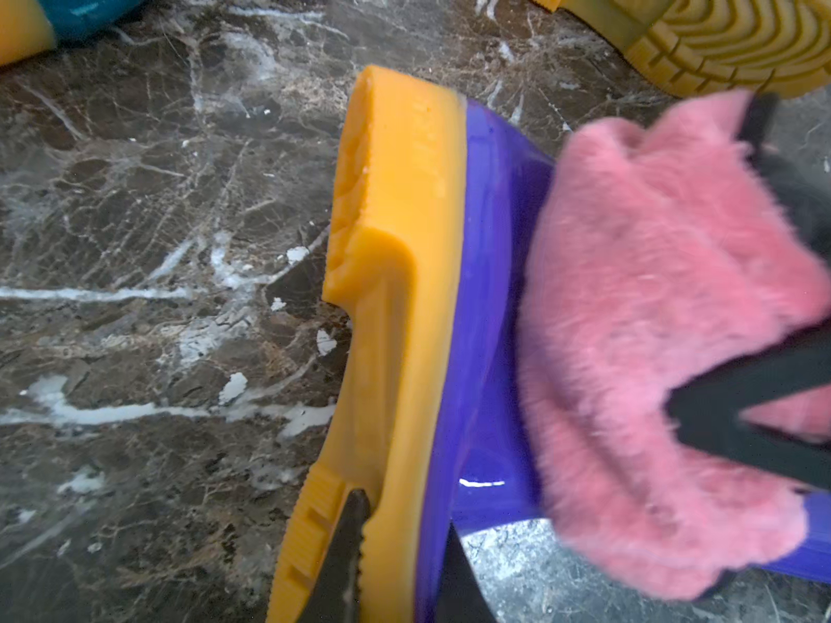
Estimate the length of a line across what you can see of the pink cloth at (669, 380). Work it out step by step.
True size ≈ 13.6 cm
Edges: (635, 587), (716, 95)
Apparent size = √((716 - 635)² + (587 - 95)²) = 499 px
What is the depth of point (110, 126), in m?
0.150
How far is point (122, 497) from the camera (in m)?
0.121
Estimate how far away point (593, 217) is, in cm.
9.4
